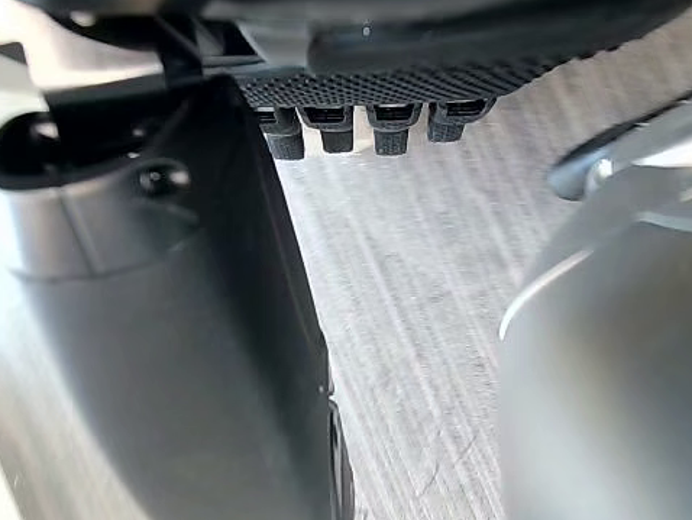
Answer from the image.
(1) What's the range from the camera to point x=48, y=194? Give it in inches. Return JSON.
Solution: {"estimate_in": 1.6}
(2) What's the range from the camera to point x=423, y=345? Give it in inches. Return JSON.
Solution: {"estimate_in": 28.1}
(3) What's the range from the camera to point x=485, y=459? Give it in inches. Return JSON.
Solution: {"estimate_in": 27.8}
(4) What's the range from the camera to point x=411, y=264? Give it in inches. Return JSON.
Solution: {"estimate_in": 27.3}
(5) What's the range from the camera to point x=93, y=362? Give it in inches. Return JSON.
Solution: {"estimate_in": 1.9}
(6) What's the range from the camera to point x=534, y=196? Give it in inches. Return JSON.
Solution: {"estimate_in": 23.2}
